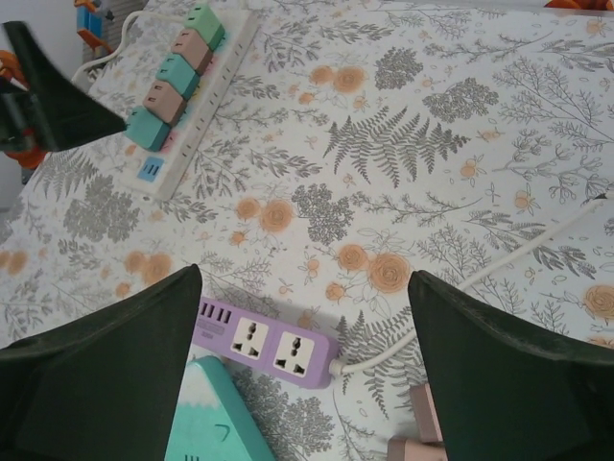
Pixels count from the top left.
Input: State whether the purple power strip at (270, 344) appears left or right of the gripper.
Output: Left
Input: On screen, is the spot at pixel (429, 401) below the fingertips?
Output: Yes
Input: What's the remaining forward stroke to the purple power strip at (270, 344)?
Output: Approx. 6.6 centimetres
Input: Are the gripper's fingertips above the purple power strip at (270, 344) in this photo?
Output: Yes
